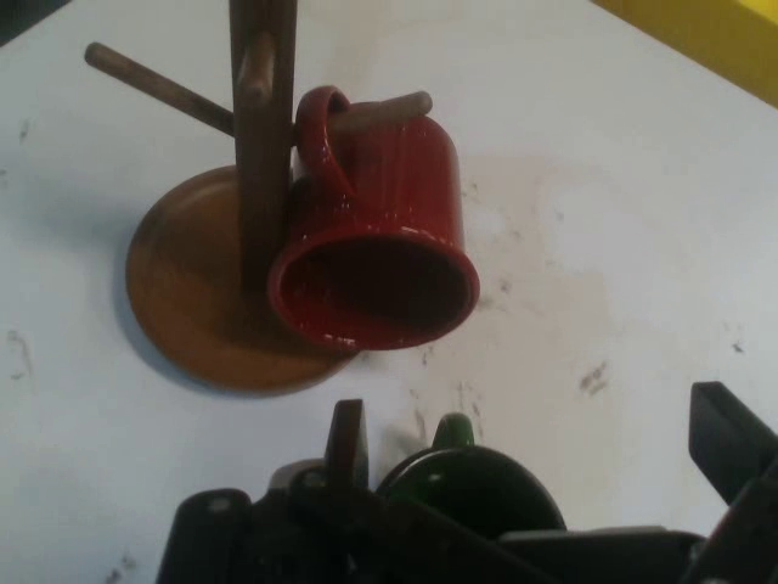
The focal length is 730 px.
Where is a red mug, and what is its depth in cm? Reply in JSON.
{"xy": [373, 273], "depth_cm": 39.7}
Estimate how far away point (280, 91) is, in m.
0.283
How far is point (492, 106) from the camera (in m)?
0.537
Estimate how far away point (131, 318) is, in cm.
40.6
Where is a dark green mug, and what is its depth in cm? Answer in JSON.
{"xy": [471, 483], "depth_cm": 32.5}
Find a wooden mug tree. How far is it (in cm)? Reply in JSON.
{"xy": [203, 248], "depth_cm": 42.1}
